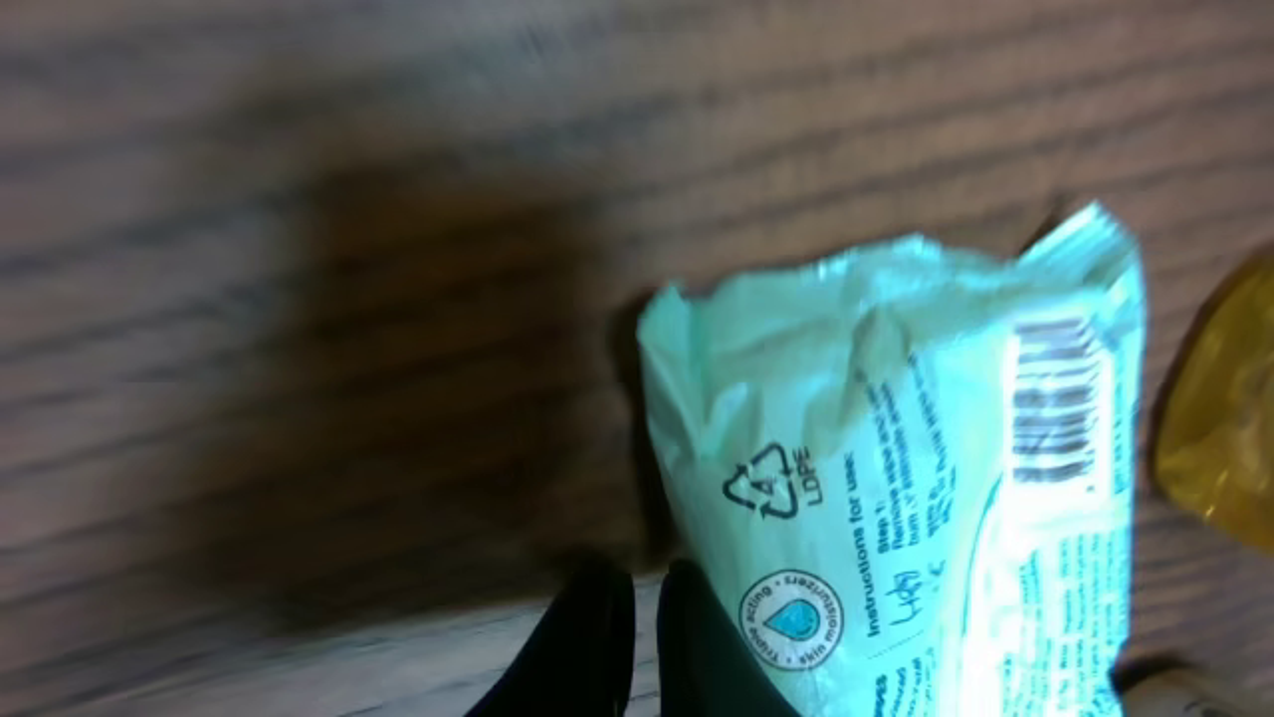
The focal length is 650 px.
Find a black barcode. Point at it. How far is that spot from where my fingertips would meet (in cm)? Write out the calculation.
Where the fingertips would meet: pixel (632, 588), depth ≈ 9.5 cm
Black barcode: pixel (1060, 347), depth ≈ 9.5 cm
Forward = object depth − fingertip depth = 9.5 − 9.5 = 0.0 cm
Right of the fingertips ≈ 6.3 cm
Down from the fingertips ≈ -3.6 cm
Straight-line distance = √(forward² + right² + down²) = √(0.0² + 6.3² + (-3.6)²) = 7.3 cm
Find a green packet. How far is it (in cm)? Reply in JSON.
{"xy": [890, 385], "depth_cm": 8.7}
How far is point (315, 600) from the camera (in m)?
0.088
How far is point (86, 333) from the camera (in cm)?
7.4
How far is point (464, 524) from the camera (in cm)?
9.2
